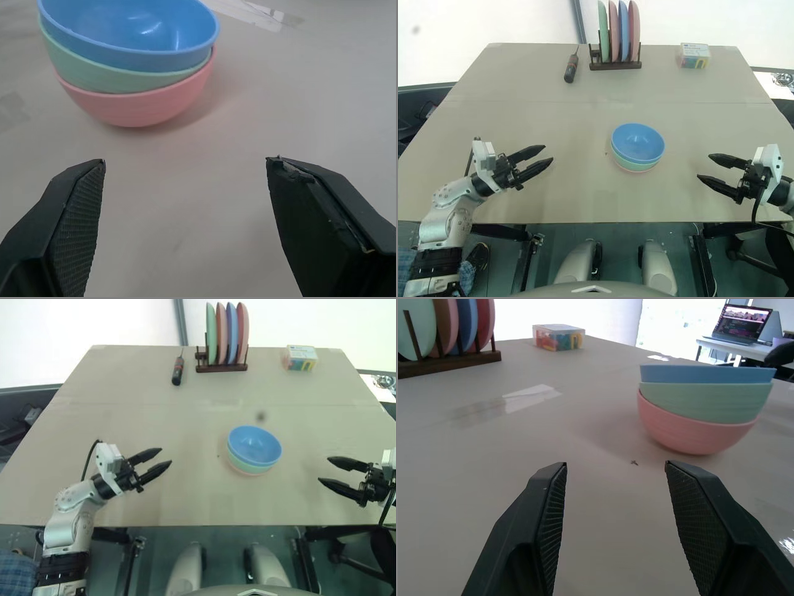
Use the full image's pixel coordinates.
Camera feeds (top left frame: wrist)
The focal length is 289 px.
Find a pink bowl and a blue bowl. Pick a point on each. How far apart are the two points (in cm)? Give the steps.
Pink bowl: at (139, 110), depth: about 20.2 cm
Blue bowl: at (124, 19), depth: about 26.3 cm
Difference in the image plane: about 9.1 cm
Depth difference = 26.3 - 20.2 = 6.1 cm
Total distance = sqrt(difference in the image plane^2 + depth difference^2) = sqrt(9.1^2 + 6.1^2) = 11.0 cm
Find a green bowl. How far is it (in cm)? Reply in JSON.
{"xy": [117, 74], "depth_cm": 17.9}
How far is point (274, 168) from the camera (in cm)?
9.5
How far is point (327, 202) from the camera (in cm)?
6.7
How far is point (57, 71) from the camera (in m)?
0.211
